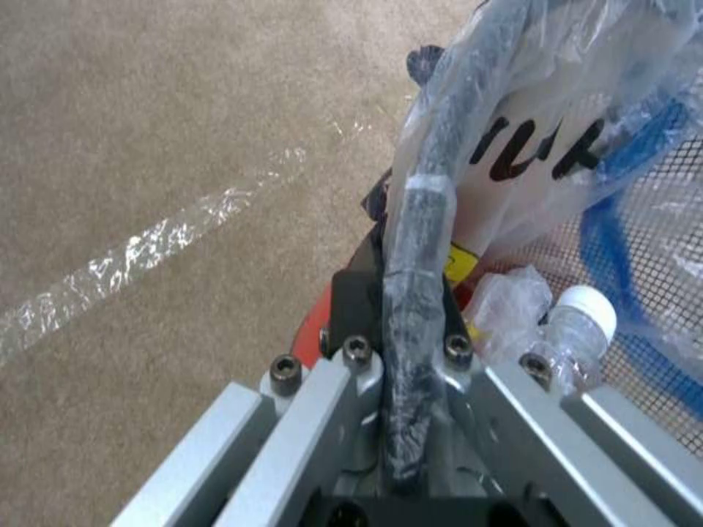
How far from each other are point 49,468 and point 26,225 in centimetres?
22.7

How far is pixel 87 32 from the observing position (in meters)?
0.58

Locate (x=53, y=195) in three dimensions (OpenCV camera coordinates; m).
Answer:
(-0.385, -0.063, 0.460)

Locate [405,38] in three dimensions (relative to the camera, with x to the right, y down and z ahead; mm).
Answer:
(123, -379, 815)

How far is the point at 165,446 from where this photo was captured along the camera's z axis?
391 mm

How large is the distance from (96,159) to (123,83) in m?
0.12

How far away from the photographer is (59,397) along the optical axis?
1.243 ft

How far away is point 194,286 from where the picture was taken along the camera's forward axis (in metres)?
0.47

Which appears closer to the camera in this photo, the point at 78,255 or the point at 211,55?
the point at 78,255

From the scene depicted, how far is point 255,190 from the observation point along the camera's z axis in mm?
549

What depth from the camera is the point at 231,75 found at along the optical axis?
2.053 ft

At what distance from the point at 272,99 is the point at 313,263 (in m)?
0.25

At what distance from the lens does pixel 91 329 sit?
41.3 cm

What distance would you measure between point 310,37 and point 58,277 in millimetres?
533

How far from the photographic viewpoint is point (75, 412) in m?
0.38

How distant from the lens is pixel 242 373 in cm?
44.5

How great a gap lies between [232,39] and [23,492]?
1.899 ft

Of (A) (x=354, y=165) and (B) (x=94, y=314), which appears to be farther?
(A) (x=354, y=165)

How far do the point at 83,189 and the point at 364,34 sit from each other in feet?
1.88

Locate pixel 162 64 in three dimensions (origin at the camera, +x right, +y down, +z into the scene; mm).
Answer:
(-314, -245, 595)

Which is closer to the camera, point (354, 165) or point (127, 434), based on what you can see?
point (127, 434)
